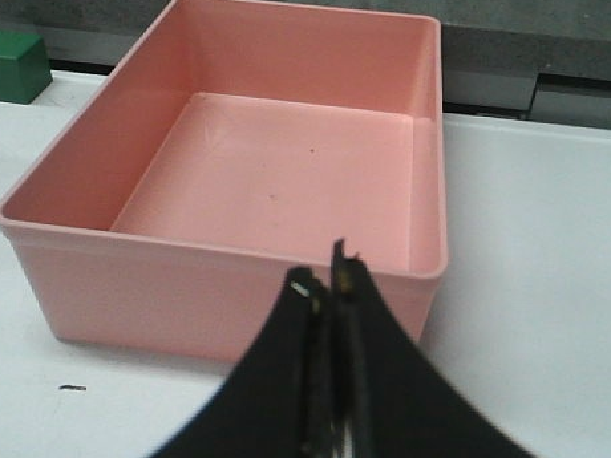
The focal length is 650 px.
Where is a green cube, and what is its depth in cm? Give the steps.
Position in the image: (11, 71)
Edge pixels: (0, 31), (21, 103)
Apparent size = sqrt((21 - 0)^2 + (103 - 31)^2) = 75 px
Real size: about 7.2 cm
Distance = focal length * real size / apparent size = 650 * 7.2 / 75 = 62.4 cm
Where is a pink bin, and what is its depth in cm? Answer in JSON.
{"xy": [259, 132], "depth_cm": 59.1}
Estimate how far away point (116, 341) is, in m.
0.392
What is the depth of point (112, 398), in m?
0.372
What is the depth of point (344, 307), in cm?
9.6
